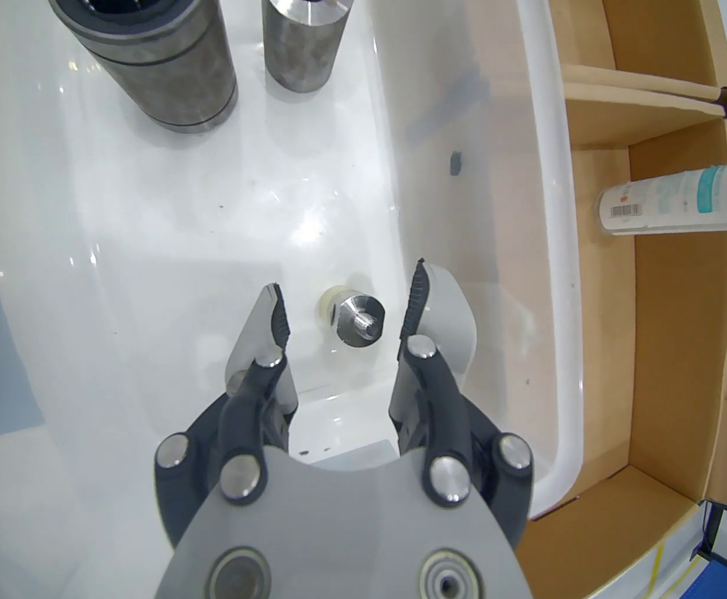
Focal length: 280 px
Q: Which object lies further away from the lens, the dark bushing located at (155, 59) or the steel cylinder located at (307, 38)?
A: the steel cylinder
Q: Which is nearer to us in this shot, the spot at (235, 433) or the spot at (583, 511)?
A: the spot at (235, 433)
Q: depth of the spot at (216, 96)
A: 122 mm
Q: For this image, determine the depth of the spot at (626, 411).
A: 263 mm
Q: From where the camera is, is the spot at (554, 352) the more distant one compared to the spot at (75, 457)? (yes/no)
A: no
